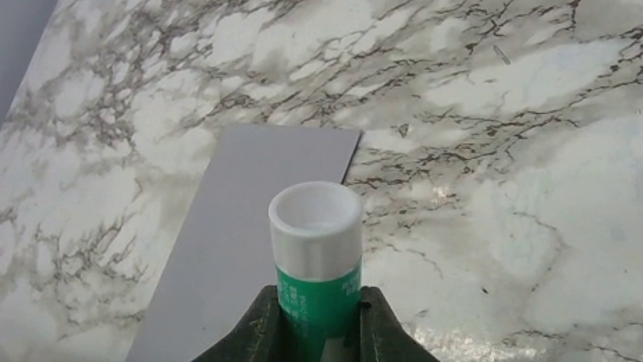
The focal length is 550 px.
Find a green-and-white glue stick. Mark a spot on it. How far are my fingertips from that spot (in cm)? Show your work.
Where the fingertips would meet: at (325, 302), depth ~ 14.9 cm
Green-and-white glue stick: at (313, 216), depth ~ 11.4 cm
Ahead = object depth - fingertip depth = 11.4 - 14.9 = -3.5 cm
Right of the fingertips ~ -0.1 cm
Down from the fingertips ~ -2.2 cm
Distance = sqrt(ahead**2 + right**2 + down**2) = sqrt((-3.5)**2 + (-0.1)**2 + (-2.2)**2) = 4.1 cm
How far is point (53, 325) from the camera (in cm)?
37.5
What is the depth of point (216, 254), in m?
0.281
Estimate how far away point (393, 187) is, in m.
0.223
